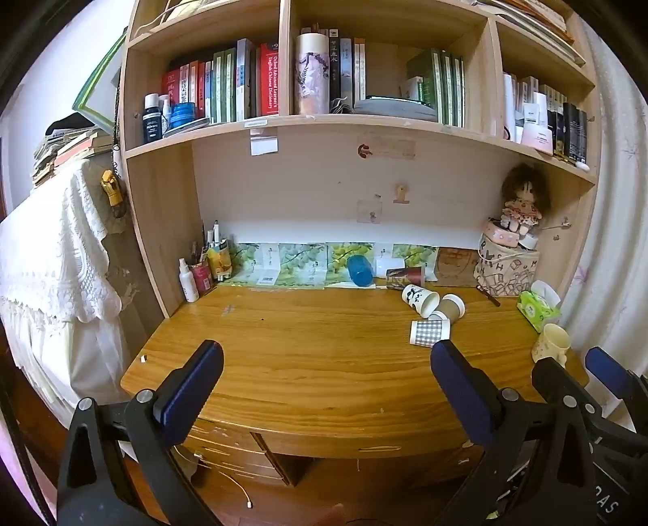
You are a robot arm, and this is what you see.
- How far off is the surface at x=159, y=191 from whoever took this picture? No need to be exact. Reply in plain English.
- Approximately 53 centimeters.
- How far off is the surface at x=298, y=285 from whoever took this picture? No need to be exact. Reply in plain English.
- Approximately 75 centimeters.
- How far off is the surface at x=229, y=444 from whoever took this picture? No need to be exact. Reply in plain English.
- Approximately 44 centimeters.
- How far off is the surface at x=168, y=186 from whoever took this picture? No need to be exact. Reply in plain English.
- Approximately 57 centimeters.
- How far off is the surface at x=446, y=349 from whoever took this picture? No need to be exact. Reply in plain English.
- Approximately 9 centimeters.
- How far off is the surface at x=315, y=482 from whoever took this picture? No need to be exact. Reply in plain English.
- Approximately 75 centimeters.
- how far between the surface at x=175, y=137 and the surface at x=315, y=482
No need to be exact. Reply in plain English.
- Somewhere around 123 centimeters.
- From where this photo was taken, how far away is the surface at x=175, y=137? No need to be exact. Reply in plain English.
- Around 37 centimeters.
